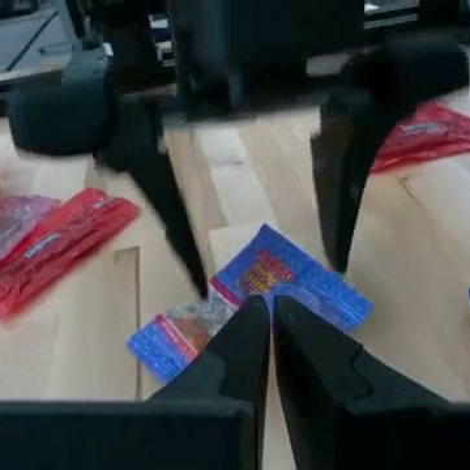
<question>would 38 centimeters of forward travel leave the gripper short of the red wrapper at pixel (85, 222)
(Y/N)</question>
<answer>N.</answer>
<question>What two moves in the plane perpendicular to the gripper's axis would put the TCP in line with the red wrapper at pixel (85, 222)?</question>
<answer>The gripper should go 107 millimeters left and 30 millimeters down.</answer>
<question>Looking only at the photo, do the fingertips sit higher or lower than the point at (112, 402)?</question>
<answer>The fingertips are higher in the photo.</answer>
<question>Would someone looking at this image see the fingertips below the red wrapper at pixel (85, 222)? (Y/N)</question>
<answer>Y.</answer>
